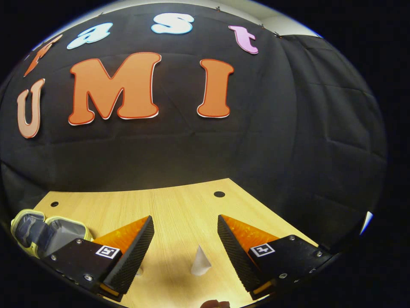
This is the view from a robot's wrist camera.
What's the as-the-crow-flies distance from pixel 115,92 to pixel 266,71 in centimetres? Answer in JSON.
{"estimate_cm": 79.1}
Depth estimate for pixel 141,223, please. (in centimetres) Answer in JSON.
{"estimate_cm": 11.4}
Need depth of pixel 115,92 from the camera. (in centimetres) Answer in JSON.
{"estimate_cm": 37.1}
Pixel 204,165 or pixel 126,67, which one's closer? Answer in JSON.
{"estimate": "pixel 126,67"}
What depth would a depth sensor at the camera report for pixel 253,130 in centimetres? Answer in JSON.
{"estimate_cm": 73.1}
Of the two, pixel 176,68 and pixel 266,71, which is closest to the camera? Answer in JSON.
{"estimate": "pixel 176,68"}
